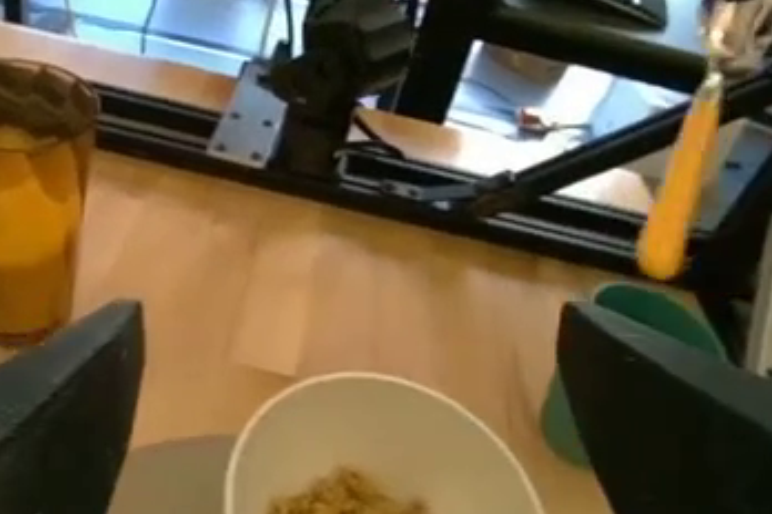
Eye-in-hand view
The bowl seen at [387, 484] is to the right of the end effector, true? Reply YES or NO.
YES
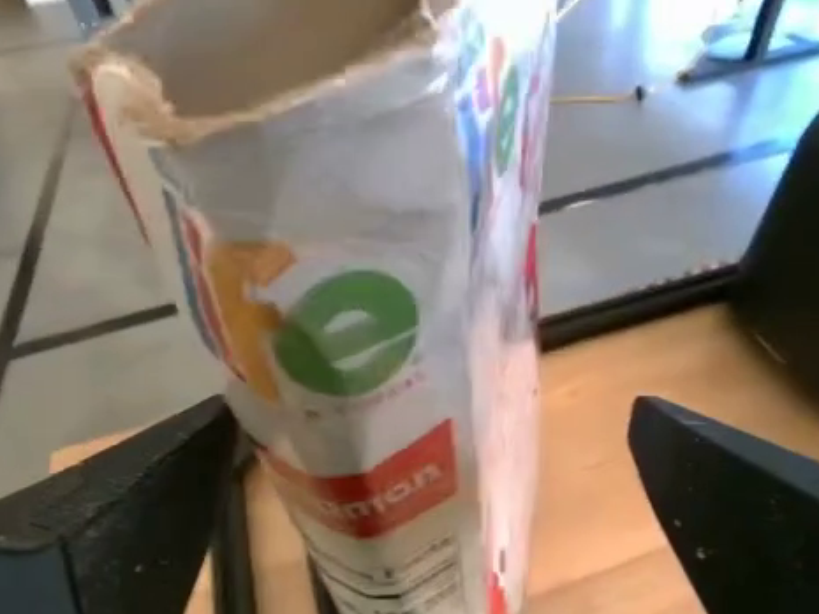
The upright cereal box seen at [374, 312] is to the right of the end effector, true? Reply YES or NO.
NO
